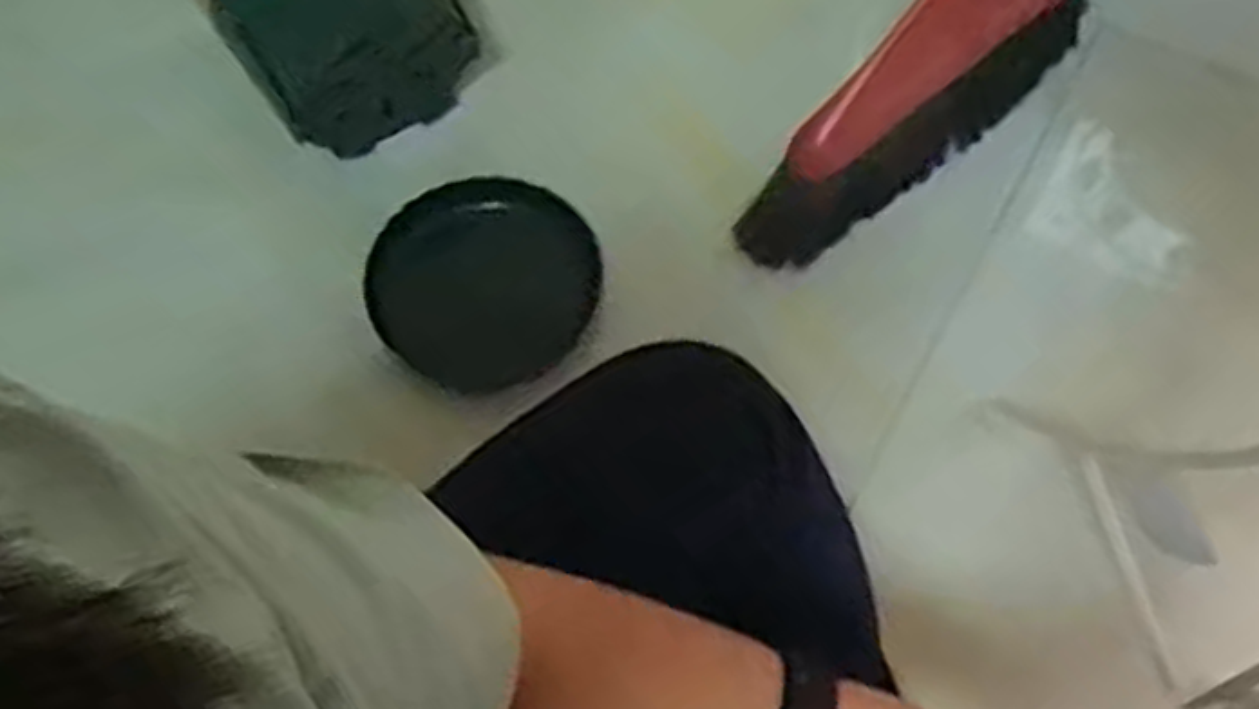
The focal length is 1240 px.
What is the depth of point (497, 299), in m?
0.895
